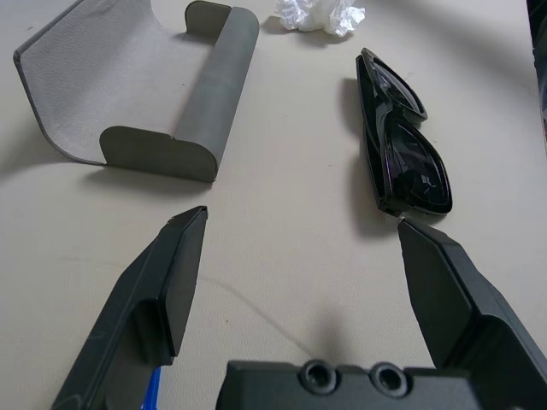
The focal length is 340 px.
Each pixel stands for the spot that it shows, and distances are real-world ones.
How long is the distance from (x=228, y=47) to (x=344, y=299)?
0.172 m

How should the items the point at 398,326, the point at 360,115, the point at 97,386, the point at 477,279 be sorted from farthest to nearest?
the point at 360,115 > the point at 398,326 > the point at 477,279 > the point at 97,386

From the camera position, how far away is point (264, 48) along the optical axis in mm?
282

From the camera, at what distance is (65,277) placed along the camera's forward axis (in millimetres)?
147

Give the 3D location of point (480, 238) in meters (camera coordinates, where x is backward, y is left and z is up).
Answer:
(-0.187, -0.117, -0.018)

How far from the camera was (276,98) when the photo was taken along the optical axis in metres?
0.241

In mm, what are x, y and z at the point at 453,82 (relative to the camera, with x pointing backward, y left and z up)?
(-288, -156, 107)

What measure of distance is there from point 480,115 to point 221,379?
0.871 ft

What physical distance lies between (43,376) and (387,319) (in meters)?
0.141

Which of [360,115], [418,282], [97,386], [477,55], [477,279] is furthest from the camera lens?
[477,55]

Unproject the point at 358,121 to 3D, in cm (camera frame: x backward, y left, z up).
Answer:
(-23.6, -6.0, 6.0)

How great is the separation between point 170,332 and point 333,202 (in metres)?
0.126

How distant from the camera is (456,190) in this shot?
0.683 ft

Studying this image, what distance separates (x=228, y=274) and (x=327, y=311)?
4.8 cm

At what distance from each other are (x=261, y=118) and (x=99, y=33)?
0.109 meters

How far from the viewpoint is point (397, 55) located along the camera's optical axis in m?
0.304

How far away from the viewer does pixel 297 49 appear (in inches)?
11.31

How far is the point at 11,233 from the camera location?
0.509 ft

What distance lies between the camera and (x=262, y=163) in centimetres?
20.1

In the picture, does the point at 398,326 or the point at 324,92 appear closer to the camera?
the point at 398,326

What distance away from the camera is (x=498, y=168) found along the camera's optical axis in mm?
226

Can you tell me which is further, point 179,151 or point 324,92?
point 324,92
